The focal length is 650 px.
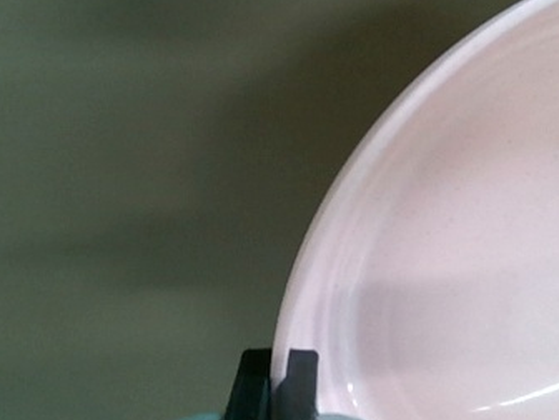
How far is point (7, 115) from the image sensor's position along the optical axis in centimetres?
21.0

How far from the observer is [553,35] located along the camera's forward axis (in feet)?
0.443

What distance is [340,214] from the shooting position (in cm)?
13.8

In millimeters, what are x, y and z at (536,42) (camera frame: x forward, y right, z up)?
(135, 56, 37)

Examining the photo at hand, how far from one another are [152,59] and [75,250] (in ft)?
0.247

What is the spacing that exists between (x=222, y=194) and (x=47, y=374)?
9.9 centimetres

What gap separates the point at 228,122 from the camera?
0.717ft

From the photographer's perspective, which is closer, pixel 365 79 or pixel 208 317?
pixel 365 79

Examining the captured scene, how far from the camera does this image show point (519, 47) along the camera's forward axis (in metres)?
0.135

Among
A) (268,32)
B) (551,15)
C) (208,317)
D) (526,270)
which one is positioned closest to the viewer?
(551,15)

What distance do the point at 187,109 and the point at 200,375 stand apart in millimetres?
111

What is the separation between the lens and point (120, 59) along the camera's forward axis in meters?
0.205

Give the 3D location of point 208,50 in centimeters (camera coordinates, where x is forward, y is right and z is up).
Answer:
(20.7, -2.3, 5.2)

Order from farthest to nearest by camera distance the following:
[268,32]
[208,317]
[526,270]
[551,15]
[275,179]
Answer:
[208,317] > [275,179] > [268,32] > [526,270] > [551,15]

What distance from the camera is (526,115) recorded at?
0.148 m

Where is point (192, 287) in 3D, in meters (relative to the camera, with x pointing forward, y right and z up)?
(0.247, -0.032, -0.028)

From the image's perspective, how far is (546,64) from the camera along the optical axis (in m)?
0.140

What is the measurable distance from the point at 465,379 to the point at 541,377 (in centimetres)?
2.6

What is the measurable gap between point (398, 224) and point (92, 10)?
11.6 centimetres

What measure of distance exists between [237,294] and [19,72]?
11.0 cm

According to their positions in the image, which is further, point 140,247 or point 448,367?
point 140,247

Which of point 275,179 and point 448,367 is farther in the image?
point 275,179

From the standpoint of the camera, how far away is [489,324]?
0.591 feet
